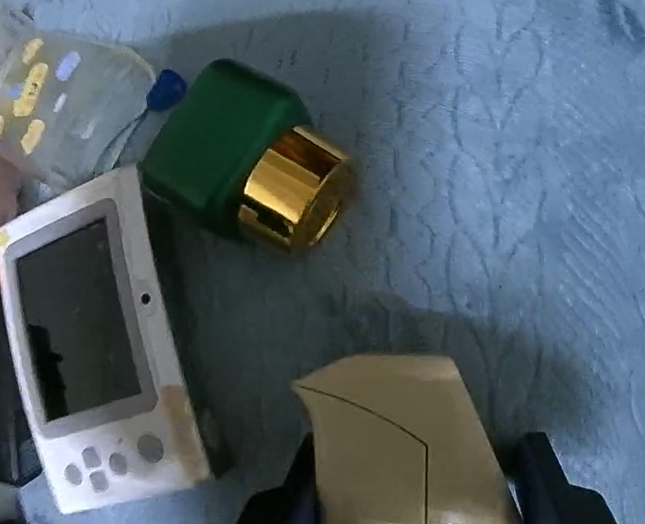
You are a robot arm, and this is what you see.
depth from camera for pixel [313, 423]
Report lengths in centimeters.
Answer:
That's 10.0 centimeters.
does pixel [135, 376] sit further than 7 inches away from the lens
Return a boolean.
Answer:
false
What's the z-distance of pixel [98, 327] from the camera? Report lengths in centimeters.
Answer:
Estimated at 12.4 centimeters.
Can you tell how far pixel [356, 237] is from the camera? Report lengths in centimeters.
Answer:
Depth: 12.9 centimeters.
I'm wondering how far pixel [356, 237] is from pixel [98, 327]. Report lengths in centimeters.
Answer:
Estimated: 7.3 centimeters.
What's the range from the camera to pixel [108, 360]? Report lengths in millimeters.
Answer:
I'd estimate 122 millimeters.
